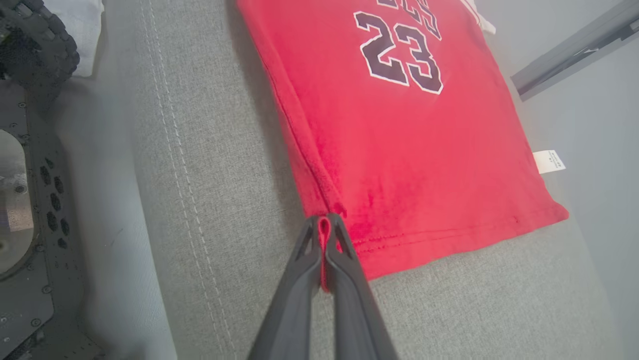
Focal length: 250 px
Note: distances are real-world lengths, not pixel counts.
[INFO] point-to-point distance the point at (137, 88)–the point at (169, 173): 73mm
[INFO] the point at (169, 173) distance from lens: 149mm
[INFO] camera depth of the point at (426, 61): 214mm
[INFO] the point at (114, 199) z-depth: 366mm
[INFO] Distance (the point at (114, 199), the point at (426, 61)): 447mm
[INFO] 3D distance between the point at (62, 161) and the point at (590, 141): 919mm
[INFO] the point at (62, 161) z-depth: 330mm
